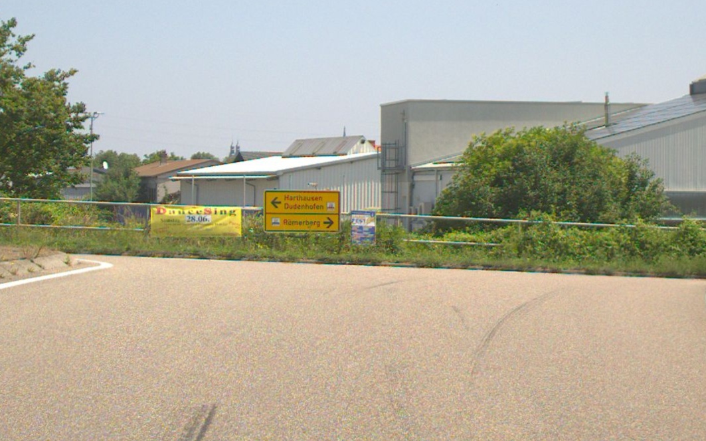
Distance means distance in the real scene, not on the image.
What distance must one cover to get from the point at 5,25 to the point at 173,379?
43.7 meters

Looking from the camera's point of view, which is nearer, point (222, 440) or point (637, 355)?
point (222, 440)

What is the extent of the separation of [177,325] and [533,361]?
3176 millimetres

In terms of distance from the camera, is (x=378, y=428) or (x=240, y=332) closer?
(x=378, y=428)

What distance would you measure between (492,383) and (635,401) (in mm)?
924

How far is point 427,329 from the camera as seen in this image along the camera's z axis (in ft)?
59.1

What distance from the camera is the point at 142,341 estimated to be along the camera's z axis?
15.9m

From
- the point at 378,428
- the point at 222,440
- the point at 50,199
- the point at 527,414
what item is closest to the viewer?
the point at 222,440

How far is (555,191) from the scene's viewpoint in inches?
2584

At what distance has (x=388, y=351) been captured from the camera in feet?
51.8

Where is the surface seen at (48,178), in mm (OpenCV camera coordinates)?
(-7559, -1020, 56422)

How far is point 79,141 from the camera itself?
183ft

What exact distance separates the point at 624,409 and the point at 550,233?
137ft

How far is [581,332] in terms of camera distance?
18807 mm

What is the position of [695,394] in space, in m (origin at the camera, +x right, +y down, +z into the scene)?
(2.12, 1.07, 14.16)

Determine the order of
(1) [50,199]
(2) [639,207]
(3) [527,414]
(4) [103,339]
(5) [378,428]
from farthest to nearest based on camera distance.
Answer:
(2) [639,207], (1) [50,199], (4) [103,339], (3) [527,414], (5) [378,428]

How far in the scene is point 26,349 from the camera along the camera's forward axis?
14928 mm

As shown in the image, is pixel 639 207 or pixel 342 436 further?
pixel 639 207

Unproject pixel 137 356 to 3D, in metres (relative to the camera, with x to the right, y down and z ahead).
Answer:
(-1.39, 0.87, 14.73)

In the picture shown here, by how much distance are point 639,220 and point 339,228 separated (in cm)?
752

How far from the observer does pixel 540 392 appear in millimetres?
13676

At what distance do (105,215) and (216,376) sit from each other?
4010cm

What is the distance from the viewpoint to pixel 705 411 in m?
13.2
